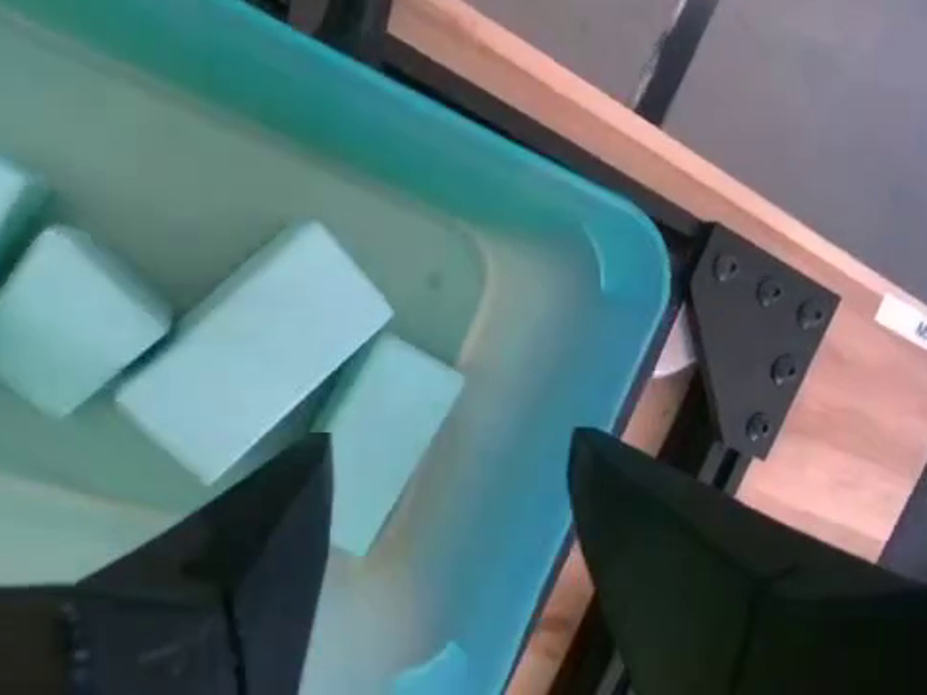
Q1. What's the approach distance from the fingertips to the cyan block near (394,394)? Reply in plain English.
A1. Around 5.8 cm to go.

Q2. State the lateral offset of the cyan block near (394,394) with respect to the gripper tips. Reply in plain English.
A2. 1.0 cm left to line up with the cyan block near (394,394).

